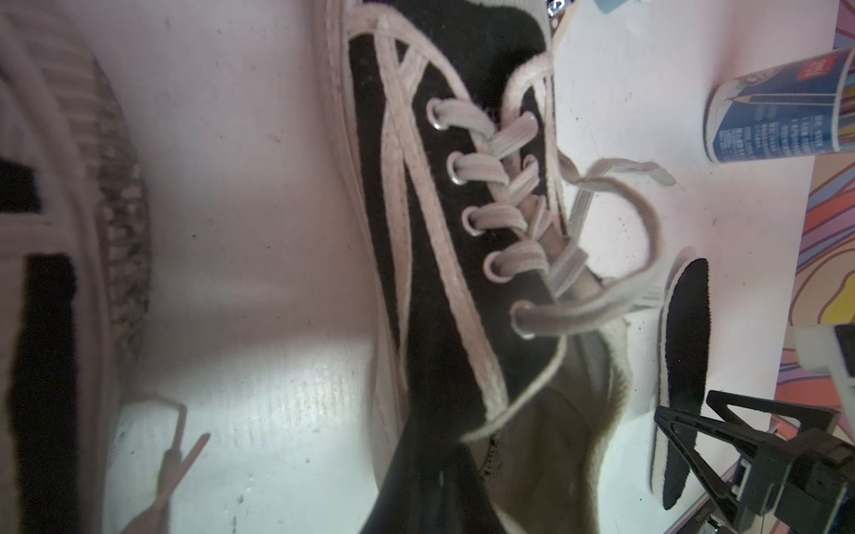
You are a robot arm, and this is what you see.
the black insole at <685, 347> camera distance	283 mm
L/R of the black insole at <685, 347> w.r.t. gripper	right
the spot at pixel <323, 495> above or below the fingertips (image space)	below
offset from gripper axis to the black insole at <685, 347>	right by 244 mm; down by 106 mm
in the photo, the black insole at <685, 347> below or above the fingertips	above
